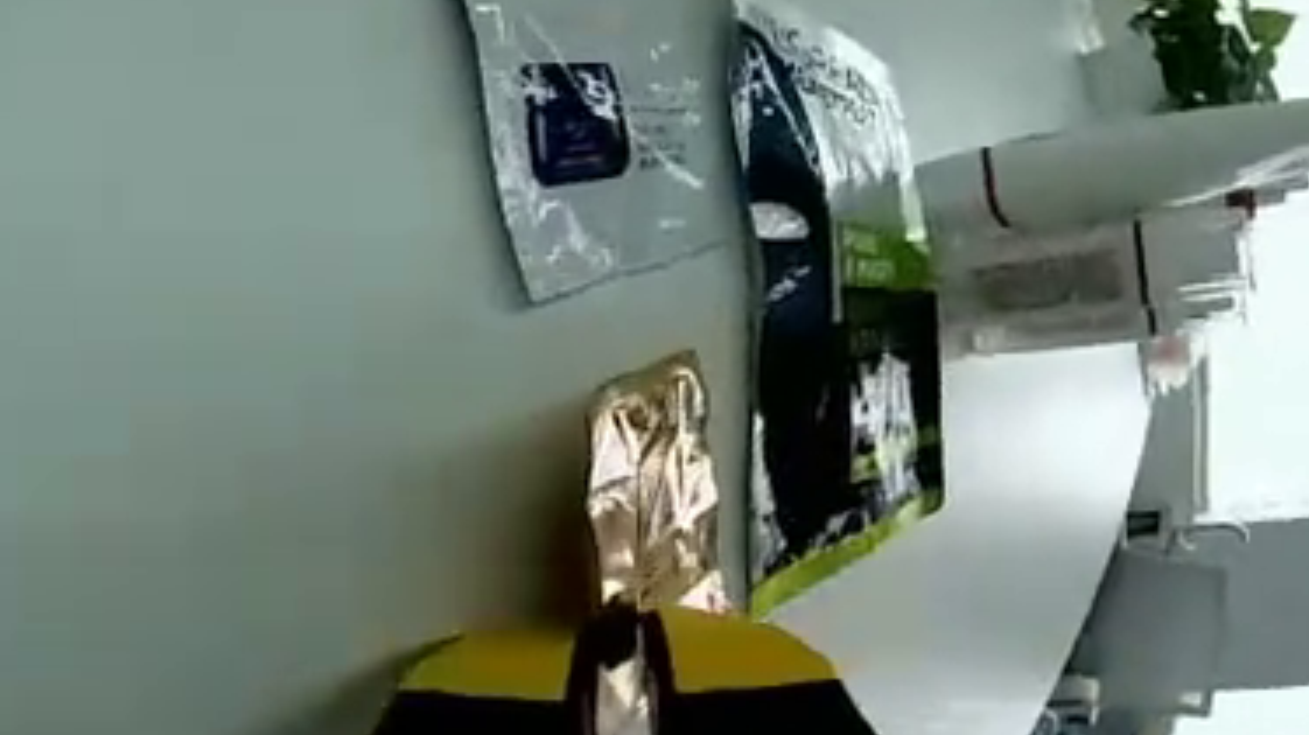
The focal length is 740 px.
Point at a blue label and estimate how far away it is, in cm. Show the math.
Pixel: (586, 120)
Opposite edges: (567, 64), (584, 182)
Span in pixels = sqrt((584 - 567)**2 + (182 - 64)**2) = 119 px
Physical span ~ 2.3 cm
Depth = focal length * physical span / span in pixels = 740 * 2.3 / 119 = 14.3 cm
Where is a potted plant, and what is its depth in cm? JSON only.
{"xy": [1191, 22], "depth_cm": 77.1}
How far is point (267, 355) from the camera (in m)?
0.091
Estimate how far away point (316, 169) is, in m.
0.099
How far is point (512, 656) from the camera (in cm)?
9.3
